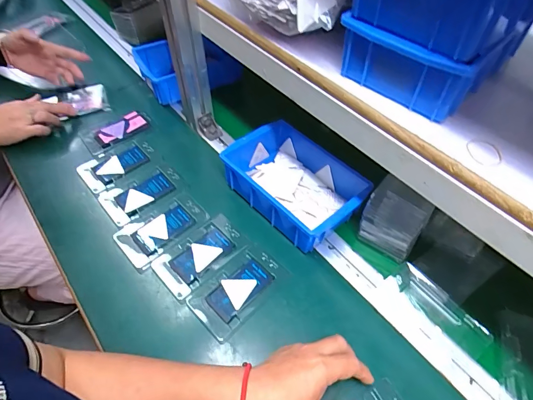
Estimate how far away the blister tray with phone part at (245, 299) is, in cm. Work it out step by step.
Edge pixels: (201, 323), (270, 256)
Physical size ≈ 12.7 cm
Size in the image = sqrt((270 - 201)^2 + (323 - 256)^2) = 96 px
Focal length ≈ 360 px
Depth = focal length * physical size / size in the image = 360 * 12.7 / 96 = 47.6 cm
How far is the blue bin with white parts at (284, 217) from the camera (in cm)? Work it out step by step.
Edge pixels: (243, 136), (342, 223)
Physical size ≈ 20.3 cm
Size in the image = sqrt((342 - 243)^2 + (223 - 136)^2) = 132 px
Depth = focal length * physical size / size in the image = 360 * 20.3 / 132 = 55.4 cm
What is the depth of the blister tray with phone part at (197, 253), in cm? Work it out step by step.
Edge pixels: (163, 284), (231, 226)
Physical size ≈ 12.7 cm
Size in the image = sqrt((231 - 163)^2 + (284 - 226)^2) = 89 px
Depth = focal length * physical size / size in the image = 360 * 12.7 / 89 = 51.4 cm
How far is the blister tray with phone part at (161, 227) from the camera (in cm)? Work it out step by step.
Edge pixels: (124, 254), (193, 200)
Physical size ≈ 13.2 cm
Size in the image = sqrt((193 - 124)^2 + (254 - 200)^2) = 88 px
Depth = focal length * physical size / size in the image = 360 * 13.2 / 88 = 54.0 cm
